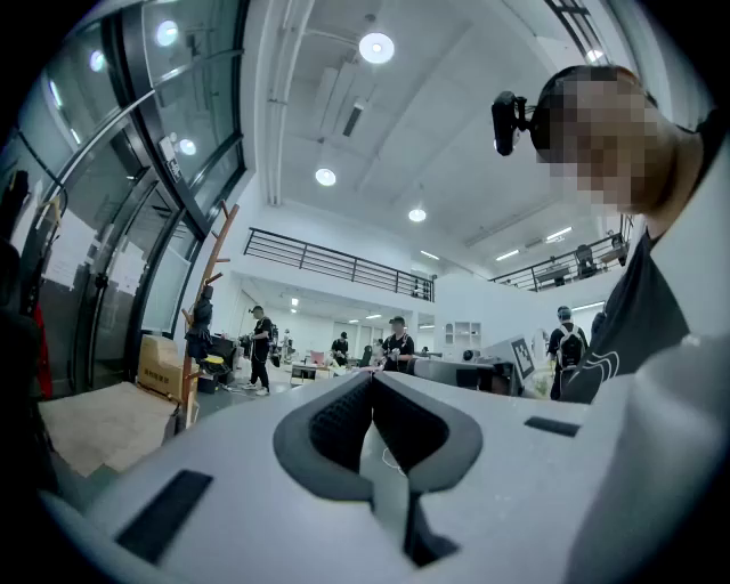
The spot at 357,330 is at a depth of 7787 millimetres.
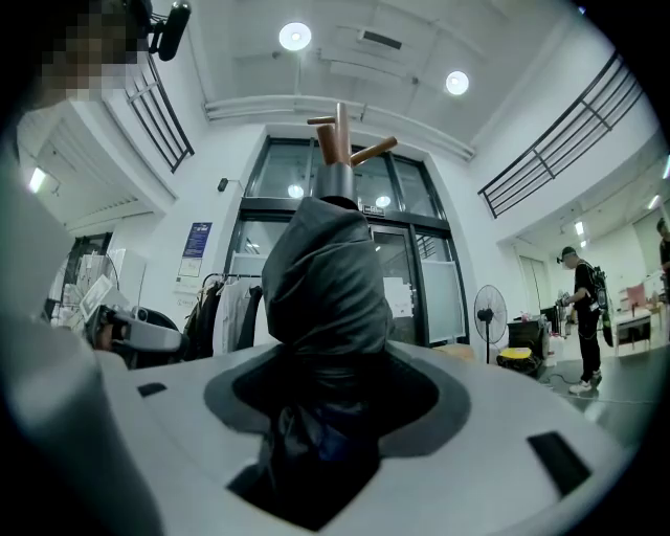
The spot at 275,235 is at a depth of 2010 millimetres.
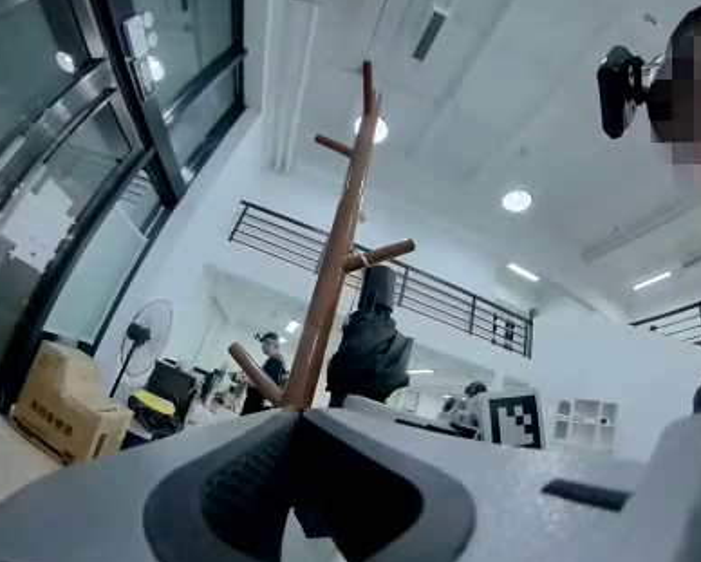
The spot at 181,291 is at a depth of 3060 millimetres.
